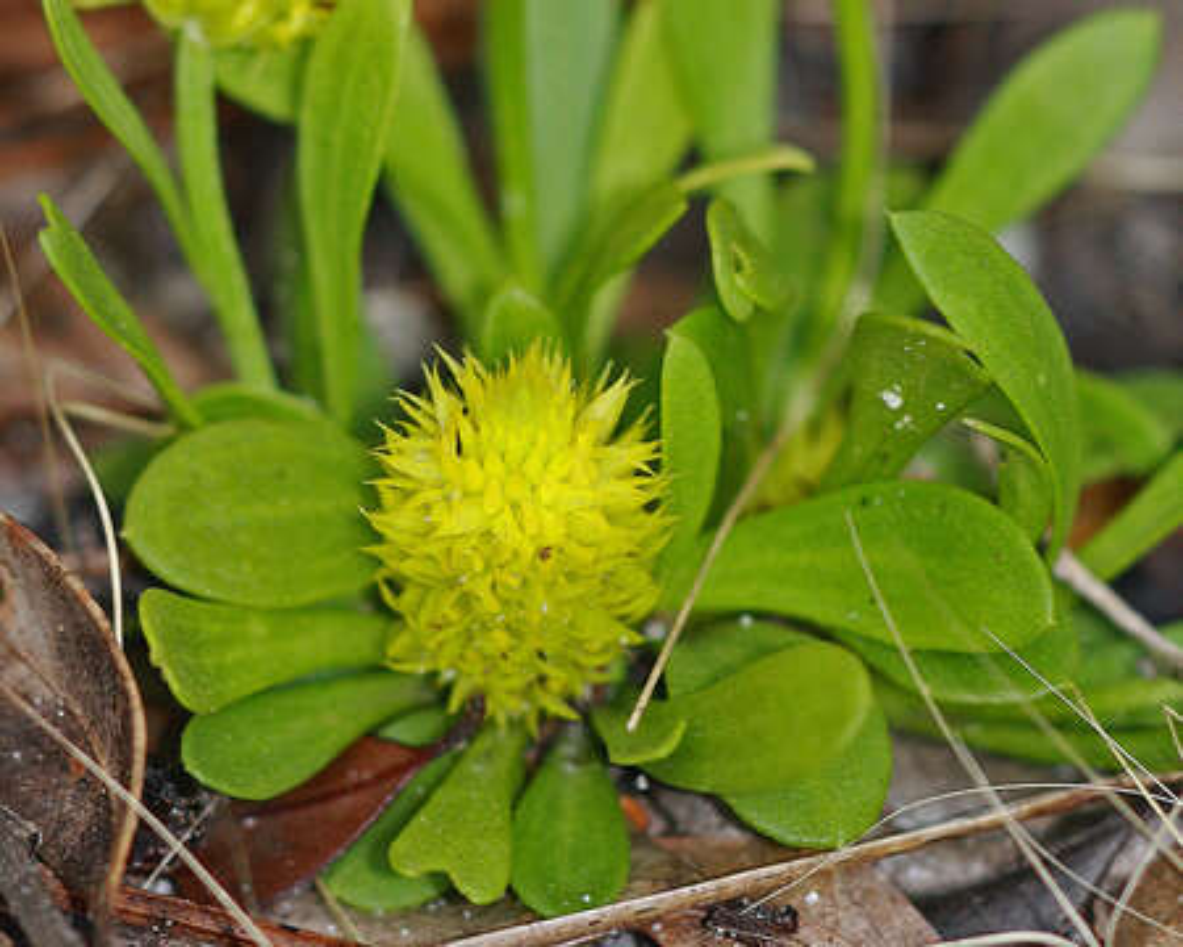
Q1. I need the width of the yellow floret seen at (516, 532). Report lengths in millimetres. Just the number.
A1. 15

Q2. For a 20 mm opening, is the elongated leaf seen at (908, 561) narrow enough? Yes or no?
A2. Yes.

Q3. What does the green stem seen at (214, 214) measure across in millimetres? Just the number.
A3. 2

